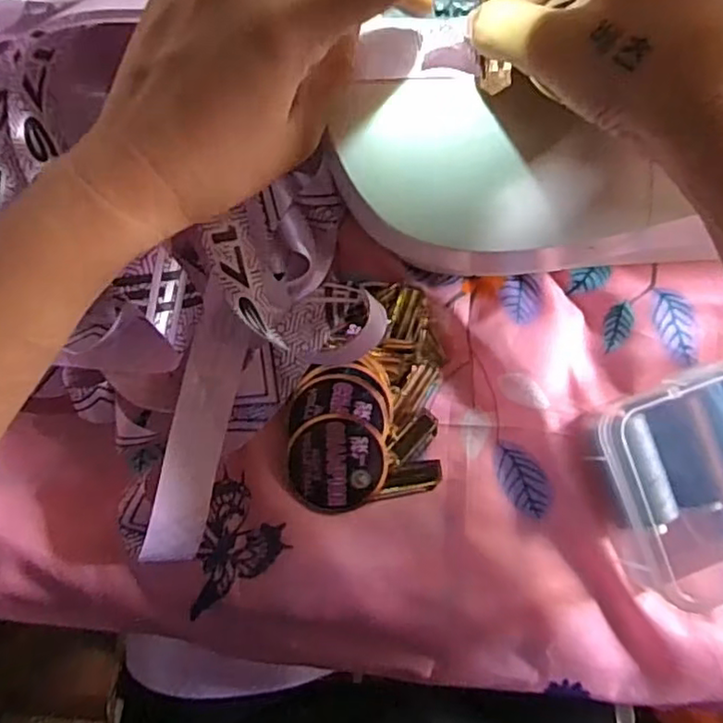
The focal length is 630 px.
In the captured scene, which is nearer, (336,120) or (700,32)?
(700,32)

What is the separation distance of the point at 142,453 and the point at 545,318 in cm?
21.6

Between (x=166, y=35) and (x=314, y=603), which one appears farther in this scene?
(x=314, y=603)

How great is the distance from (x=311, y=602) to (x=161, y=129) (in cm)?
22.4

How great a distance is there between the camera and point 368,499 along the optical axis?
0.32 meters

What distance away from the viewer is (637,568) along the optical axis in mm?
321

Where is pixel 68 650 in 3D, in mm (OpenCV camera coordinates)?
(-445, 440, 965)

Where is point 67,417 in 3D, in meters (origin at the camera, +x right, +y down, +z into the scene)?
(-0.145, 0.028, 0.313)

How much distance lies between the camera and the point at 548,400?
32.3 centimetres

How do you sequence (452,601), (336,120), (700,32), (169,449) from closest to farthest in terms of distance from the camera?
(700,32) < (336,120) < (169,449) < (452,601)

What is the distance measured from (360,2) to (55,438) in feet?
0.79

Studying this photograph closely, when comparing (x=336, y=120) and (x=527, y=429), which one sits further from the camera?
(x=527, y=429)

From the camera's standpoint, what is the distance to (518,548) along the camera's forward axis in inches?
12.57

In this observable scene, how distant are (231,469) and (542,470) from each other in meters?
0.16

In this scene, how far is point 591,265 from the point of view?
34.4 cm

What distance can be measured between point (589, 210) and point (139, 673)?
1.345ft

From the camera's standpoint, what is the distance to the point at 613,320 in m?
0.34

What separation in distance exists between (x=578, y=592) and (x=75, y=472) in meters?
0.26

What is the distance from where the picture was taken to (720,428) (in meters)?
0.31

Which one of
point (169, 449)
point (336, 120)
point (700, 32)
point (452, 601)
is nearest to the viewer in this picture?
point (700, 32)

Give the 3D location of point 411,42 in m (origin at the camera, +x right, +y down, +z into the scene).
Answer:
(0.021, -0.132, 0.263)

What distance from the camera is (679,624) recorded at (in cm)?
31.9

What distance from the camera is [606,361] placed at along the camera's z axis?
34.1 centimetres
